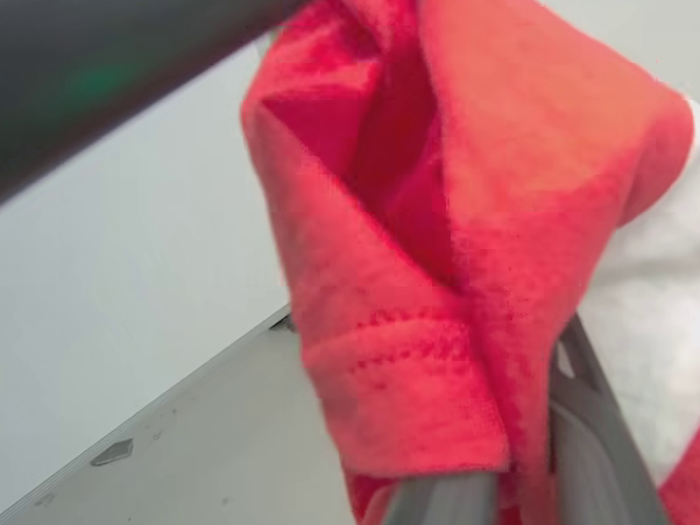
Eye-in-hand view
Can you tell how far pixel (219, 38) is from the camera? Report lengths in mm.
82 mm
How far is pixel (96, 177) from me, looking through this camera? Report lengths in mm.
771 mm
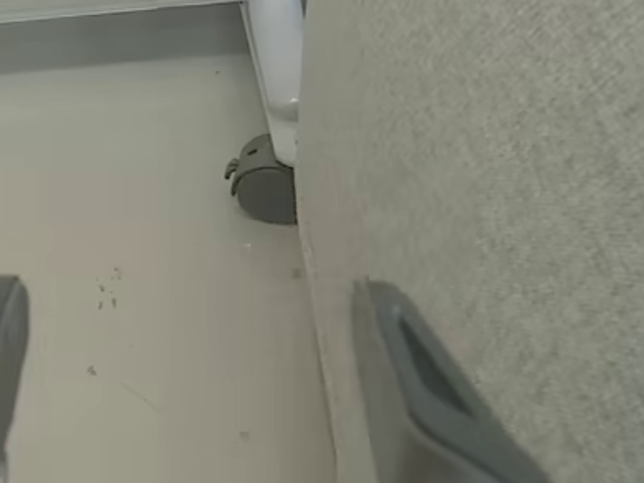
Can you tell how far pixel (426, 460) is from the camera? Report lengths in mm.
88 mm
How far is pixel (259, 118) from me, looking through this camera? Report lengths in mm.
629 mm
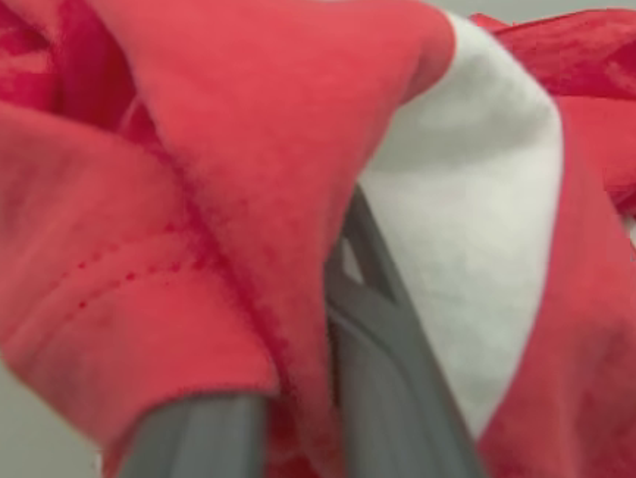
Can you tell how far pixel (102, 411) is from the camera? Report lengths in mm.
81 mm
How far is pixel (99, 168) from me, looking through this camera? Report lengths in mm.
88 mm
